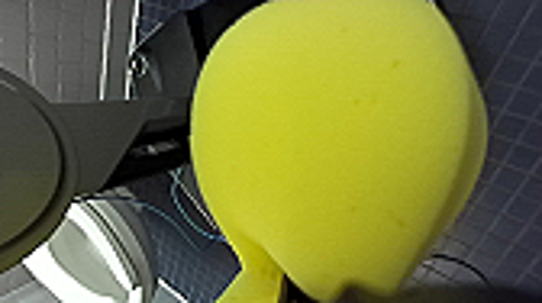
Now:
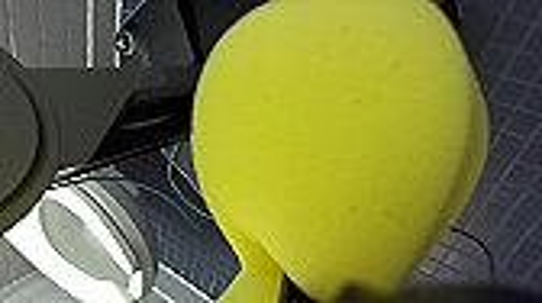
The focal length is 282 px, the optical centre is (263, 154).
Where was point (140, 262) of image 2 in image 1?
[140, 278]
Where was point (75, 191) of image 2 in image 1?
[83, 207]
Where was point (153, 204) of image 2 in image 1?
[155, 221]
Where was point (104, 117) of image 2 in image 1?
[118, 145]
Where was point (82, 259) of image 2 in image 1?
[82, 272]
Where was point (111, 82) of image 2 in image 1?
[126, 113]
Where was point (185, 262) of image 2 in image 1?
[183, 279]
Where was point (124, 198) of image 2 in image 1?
[128, 214]
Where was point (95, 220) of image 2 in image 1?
[98, 235]
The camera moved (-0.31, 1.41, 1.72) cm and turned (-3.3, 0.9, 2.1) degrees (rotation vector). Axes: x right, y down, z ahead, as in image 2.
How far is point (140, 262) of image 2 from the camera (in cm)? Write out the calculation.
Match in image 1: (140, 278)
Lens distortion: small
Without the rotation = (140, 278) rotated by (3.3, -0.9, -2.1) degrees = (142, 264)
Parallax in x = 142 - 140 = 2 px, too small to triangulate
Estimated depth ≈ 73.4 cm
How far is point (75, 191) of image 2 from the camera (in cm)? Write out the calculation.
Match in image 1: (83, 207)
Lens distortion: small
Without the rotation = (83, 207) rotated by (3.3, -0.9, -2.1) degrees = (80, 197)
Parallax in y = 197 - 191 = 6 px, too small to triangulate
Estimated depth ≈ 69.7 cm
